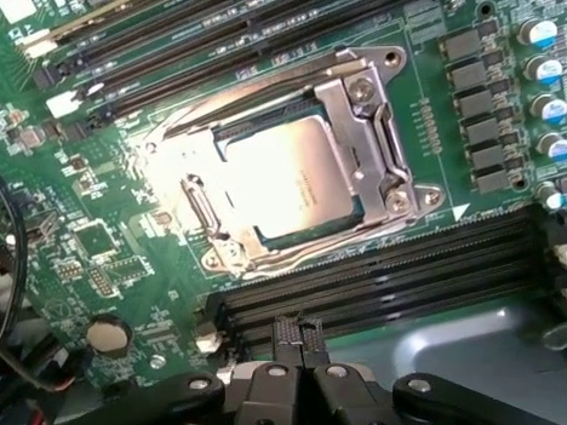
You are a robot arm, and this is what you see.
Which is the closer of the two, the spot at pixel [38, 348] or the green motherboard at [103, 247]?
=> green motherboard at [103, 247]
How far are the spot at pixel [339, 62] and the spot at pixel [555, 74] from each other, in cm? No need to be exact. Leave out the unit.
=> 7
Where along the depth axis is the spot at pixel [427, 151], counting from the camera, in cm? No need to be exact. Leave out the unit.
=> 18
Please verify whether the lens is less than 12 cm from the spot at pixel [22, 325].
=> No.
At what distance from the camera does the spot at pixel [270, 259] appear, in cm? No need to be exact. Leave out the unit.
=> 20
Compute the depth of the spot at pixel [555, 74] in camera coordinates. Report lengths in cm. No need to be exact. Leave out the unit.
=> 15
